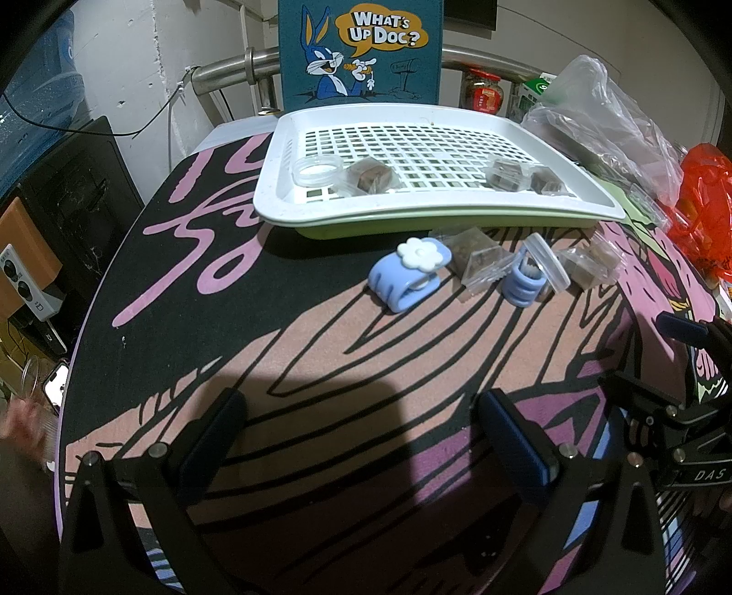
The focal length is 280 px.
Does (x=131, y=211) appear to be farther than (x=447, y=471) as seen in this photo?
Yes

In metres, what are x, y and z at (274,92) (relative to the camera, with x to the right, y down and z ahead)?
(-0.164, -0.404, 0.391)

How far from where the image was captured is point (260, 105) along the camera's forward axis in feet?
1.321

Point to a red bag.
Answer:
(705,202)

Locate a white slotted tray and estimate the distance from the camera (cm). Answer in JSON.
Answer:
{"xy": [439, 211], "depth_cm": 14.1}

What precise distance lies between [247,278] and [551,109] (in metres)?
0.537

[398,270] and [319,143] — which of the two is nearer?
[398,270]

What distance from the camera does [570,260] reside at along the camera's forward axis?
138 mm

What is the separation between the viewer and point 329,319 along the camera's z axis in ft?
0.457

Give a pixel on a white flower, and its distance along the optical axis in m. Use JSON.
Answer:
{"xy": [419, 255], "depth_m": 0.131}

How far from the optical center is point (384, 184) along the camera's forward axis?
18.2cm

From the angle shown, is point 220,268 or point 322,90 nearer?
point 220,268

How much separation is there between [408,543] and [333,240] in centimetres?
16.7

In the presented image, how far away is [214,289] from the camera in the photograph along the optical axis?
151mm

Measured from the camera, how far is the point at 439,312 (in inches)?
5.57

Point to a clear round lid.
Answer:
(319, 170)

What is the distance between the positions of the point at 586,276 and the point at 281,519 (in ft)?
0.676

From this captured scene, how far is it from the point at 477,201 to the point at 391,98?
1.184 feet

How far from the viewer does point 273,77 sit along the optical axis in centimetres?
36.7

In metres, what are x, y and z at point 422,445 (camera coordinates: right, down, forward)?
(0.024, 0.055, 0.102)

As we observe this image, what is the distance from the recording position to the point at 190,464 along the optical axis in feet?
0.204
